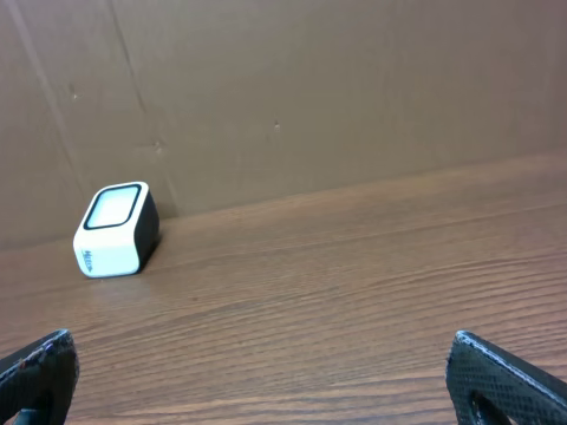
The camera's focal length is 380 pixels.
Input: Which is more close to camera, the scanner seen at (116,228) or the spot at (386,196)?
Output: The scanner seen at (116,228) is closer.
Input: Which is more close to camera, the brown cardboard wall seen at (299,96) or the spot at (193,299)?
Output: The spot at (193,299) is closer.
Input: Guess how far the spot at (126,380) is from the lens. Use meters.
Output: Roughly 0.339 m.
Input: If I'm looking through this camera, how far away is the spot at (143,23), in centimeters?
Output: Depth: 52.4 cm.
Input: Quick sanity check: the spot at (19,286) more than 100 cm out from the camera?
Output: no
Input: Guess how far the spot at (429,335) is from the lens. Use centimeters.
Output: It's about 32.9 cm away.
